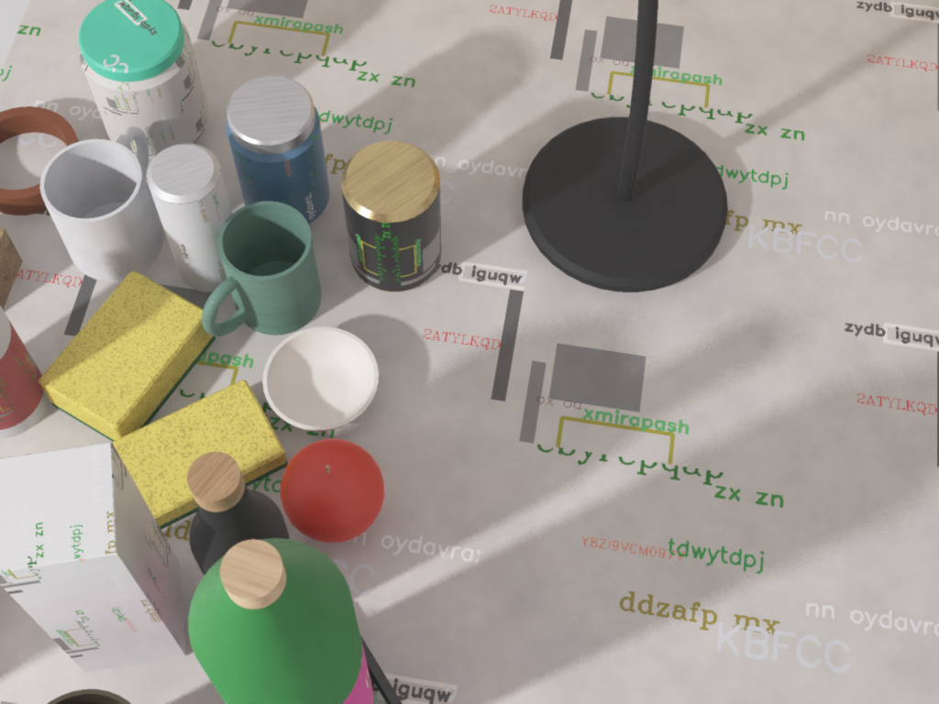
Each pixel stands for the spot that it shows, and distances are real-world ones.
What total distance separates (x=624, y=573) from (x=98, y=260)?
18.61 inches

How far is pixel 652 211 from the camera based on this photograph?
1094mm

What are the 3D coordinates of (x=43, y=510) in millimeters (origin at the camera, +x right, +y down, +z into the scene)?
(-241, 90, 758)

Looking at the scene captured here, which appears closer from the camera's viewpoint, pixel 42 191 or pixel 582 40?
pixel 42 191

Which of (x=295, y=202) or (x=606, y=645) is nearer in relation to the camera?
(x=606, y=645)

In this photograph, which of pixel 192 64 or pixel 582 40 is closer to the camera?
pixel 192 64

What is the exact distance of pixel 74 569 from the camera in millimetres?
757

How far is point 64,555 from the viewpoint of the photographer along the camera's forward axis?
29.37 inches

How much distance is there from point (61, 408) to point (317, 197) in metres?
0.259

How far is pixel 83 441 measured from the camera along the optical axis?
101.3cm

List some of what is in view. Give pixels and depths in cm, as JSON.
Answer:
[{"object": "jar", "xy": [143, 72], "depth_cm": 103.8}, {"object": "box", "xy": [89, 557], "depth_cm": 74.6}]

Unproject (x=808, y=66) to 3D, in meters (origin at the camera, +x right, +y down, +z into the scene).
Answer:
(0.301, -0.254, 1.189)

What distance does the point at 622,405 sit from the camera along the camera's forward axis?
3.385ft

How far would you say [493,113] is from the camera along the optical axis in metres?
1.162

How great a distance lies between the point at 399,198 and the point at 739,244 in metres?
0.298

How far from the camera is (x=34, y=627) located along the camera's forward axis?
0.946 metres

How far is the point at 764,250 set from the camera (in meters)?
1.099

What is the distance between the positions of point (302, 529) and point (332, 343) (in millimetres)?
163
